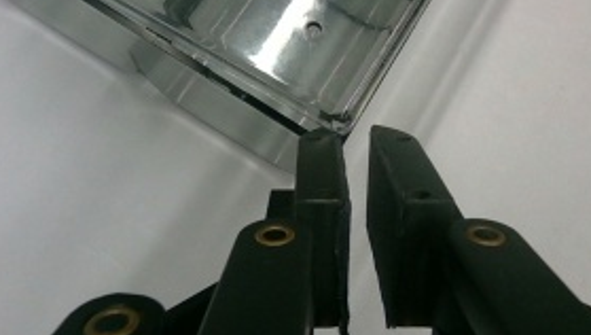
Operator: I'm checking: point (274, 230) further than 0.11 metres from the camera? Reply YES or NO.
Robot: NO
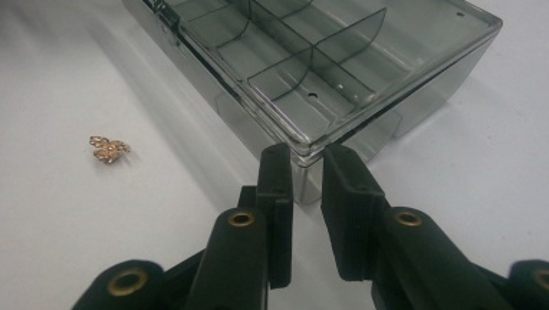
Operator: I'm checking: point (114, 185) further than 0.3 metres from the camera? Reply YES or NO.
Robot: NO
